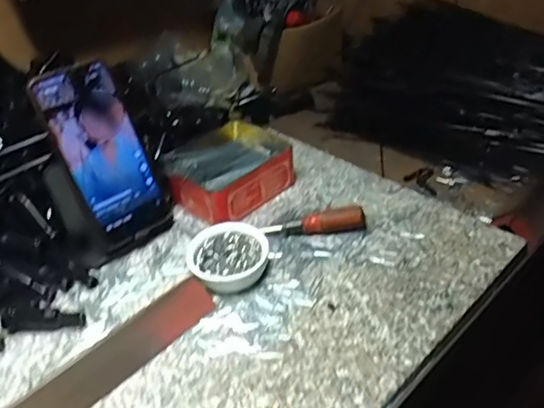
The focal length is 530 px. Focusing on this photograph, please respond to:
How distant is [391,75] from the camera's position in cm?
68.9

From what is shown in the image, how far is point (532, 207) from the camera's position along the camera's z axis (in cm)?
57.9

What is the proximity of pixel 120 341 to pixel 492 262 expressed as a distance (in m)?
0.333

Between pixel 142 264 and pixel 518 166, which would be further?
pixel 518 166

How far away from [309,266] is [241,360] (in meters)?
0.120

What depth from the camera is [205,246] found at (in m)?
0.508

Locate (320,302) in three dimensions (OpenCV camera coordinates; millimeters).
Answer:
(42, 86, 466)

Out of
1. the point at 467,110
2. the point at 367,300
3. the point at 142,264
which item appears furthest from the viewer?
the point at 467,110

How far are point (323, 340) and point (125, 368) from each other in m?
0.157

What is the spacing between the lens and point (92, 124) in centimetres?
49.8

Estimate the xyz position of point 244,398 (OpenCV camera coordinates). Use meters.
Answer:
(-0.021, 0.143, 0.394)

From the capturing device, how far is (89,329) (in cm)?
45.5

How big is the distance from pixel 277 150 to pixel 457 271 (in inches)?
9.83

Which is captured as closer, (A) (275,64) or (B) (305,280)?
(B) (305,280)

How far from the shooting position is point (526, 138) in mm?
618

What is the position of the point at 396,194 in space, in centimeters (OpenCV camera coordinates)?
(13.6, -1.1, 58.5)

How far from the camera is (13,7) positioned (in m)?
0.672

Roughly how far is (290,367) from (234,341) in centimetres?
5.2

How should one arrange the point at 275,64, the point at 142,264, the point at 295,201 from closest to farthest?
1. the point at 142,264
2. the point at 295,201
3. the point at 275,64

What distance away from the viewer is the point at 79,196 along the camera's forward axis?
49.7 centimetres

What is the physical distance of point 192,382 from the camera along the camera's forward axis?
0.408 meters

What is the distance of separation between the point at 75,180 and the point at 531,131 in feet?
1.638

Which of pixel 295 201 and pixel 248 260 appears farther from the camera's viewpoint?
pixel 295 201
